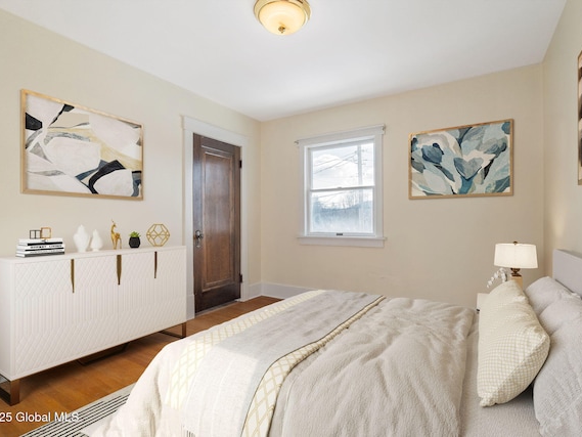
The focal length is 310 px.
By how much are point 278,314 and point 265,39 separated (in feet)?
7.54

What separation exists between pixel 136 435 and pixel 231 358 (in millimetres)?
613

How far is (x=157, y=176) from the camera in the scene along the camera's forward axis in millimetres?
3462

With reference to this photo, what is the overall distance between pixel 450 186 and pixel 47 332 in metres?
3.92

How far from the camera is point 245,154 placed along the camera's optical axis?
4660mm

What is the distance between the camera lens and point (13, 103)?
2.44 metres

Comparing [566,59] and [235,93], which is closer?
[566,59]

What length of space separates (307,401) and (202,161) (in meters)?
3.43

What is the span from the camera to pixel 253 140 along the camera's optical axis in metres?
4.81

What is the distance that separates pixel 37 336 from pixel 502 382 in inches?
108

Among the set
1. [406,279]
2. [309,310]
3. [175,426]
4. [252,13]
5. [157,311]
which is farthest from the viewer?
[406,279]

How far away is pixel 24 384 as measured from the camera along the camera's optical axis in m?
2.33

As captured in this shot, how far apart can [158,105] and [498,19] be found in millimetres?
3306

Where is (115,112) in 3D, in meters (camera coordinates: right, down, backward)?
(-1.72, -1.04, -3.08)

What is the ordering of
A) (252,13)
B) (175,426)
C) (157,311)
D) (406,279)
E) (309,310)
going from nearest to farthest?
1. (175,426)
2. (309,310)
3. (252,13)
4. (157,311)
5. (406,279)

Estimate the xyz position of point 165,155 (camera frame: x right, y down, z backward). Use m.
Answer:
(-1.42, -0.72, -3.55)

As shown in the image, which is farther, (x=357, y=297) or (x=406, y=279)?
(x=406, y=279)

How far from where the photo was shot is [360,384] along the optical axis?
1110 millimetres

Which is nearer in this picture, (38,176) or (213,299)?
(38,176)

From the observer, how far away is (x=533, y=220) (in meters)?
3.07

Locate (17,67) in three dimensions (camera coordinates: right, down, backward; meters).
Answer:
(-2.11, -1.17, -2.46)

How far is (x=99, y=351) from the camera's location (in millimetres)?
2656

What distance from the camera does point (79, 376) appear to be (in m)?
2.44
